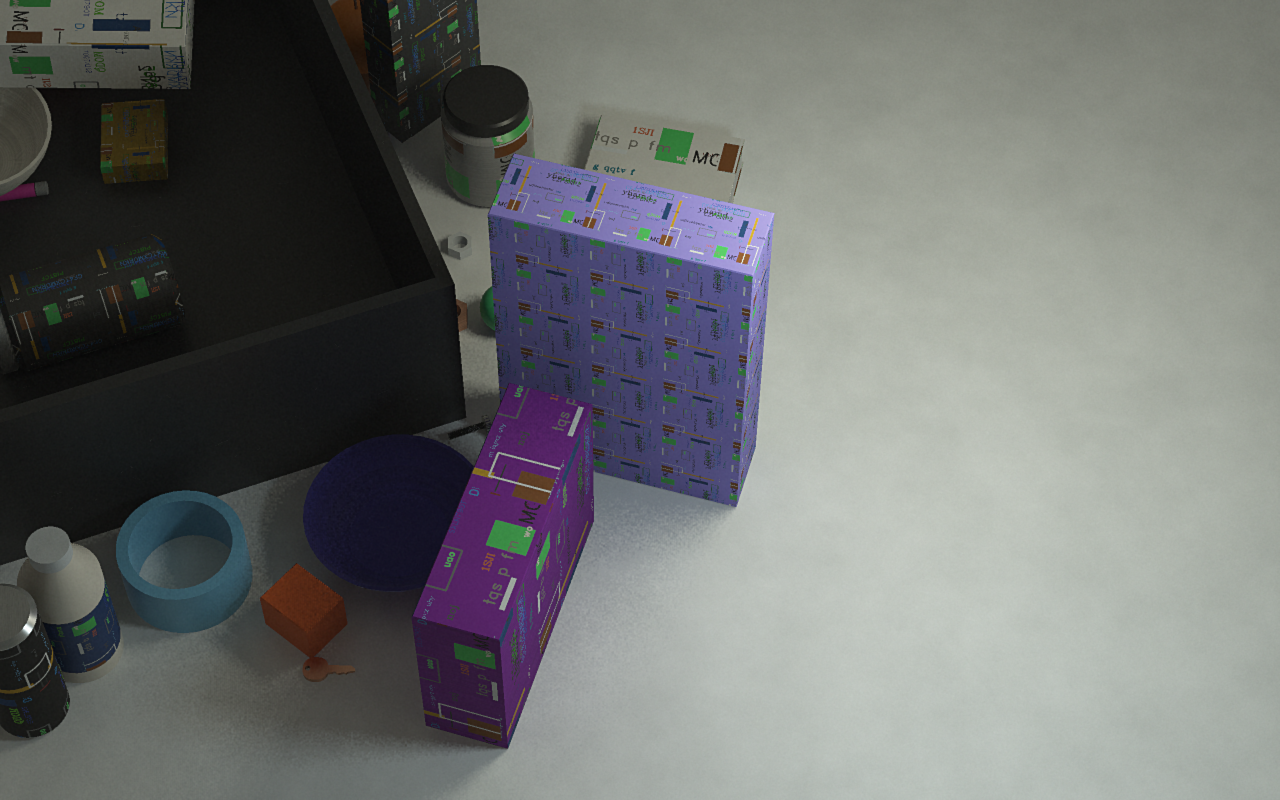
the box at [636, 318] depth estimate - 1.8 m.
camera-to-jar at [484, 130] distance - 2.0 m.
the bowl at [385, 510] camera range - 1.9 m.
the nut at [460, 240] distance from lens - 2.1 m.
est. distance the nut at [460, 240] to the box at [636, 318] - 0.3 m.
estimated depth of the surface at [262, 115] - 2.1 m.
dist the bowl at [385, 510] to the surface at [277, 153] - 0.4 m.
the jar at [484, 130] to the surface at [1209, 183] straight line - 0.6 m.
